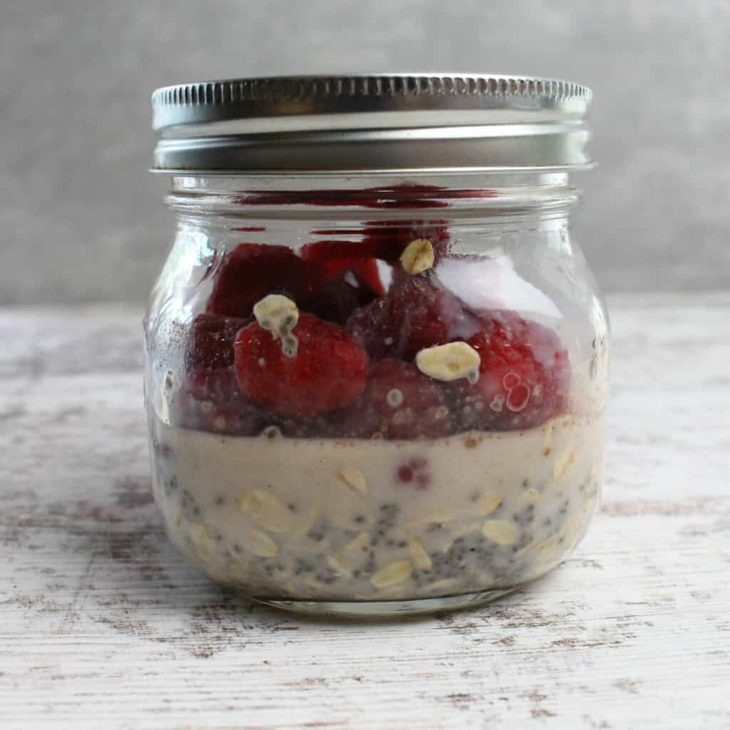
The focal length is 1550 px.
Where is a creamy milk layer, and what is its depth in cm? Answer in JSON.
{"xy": [378, 510], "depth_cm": 25.9}
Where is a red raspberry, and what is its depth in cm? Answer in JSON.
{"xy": [304, 371], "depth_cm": 25.0}
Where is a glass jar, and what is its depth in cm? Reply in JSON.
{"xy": [374, 346], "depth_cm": 25.1}
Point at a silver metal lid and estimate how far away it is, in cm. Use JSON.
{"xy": [371, 125], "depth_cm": 25.2}
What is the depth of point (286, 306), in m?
0.255
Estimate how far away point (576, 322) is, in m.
0.276
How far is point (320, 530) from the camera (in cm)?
26.0
